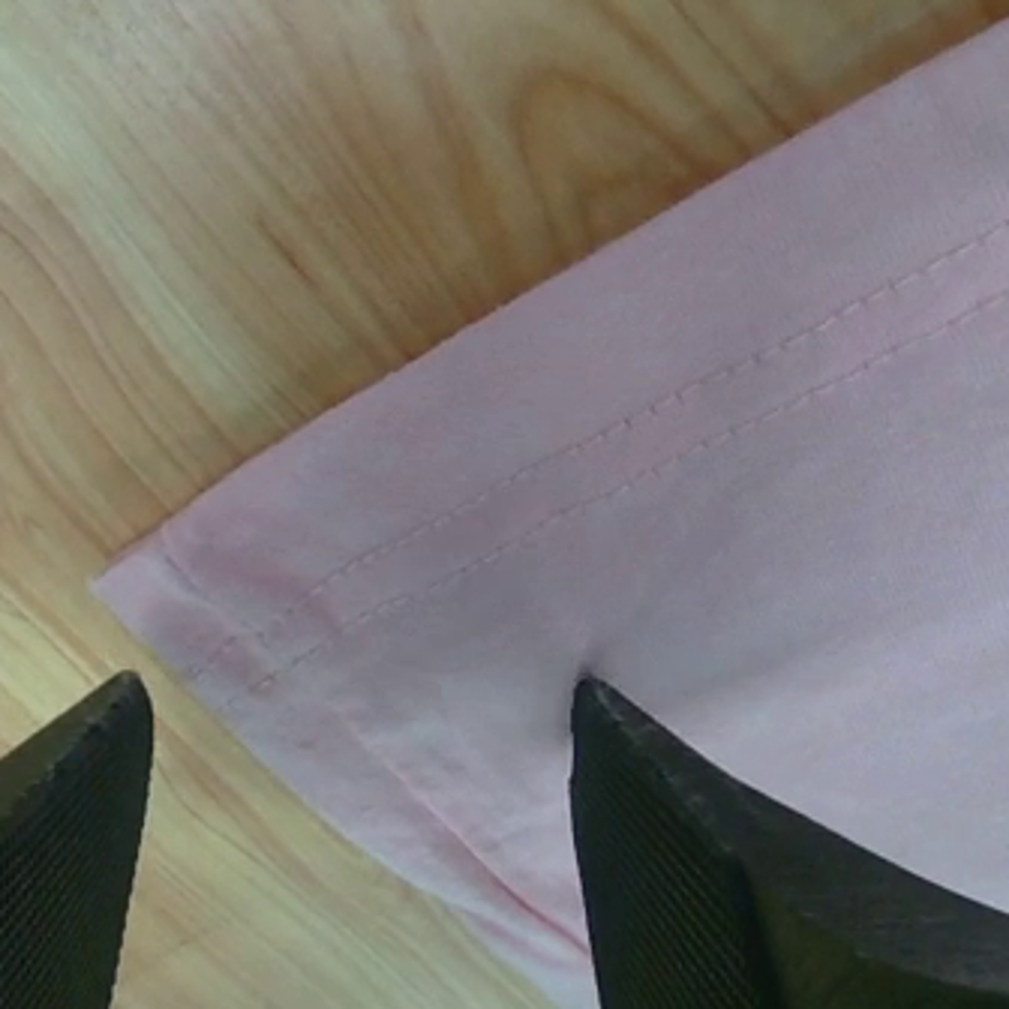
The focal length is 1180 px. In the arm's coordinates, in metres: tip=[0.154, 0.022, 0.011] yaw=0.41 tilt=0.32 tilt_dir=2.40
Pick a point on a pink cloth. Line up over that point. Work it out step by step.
Pink cloth: at (896, 460)
Spot straight below the gripper: (361, 702)
Gap right in the picture: about 0.058 m
Gap up in the picture: about 0.040 m
Picture right, in the arm's axes = (cos(yaw), sin(yaw)) = (cos(0.41), sin(0.41)) = (0.917, 0.399)
Picture up, in the arm's axes = (-sin(yaw), cos(yaw)) = (-0.399, 0.917)
Move = gap right * picture right + gap up * picture up = 0.058 * (0.917, 0.399) + 0.040 * (-0.399, 0.917) = (0.037, 0.060) m
Target = tip + move = (0.154, 0.022) + (0.037, 0.060) = (0.191, 0.082) m
Distance to move = sqrt(0.037^2 + 0.060^2) = 0.070 m
Lined up to begin with (within 0.02 m)? 0.070 >= 0.02, so no
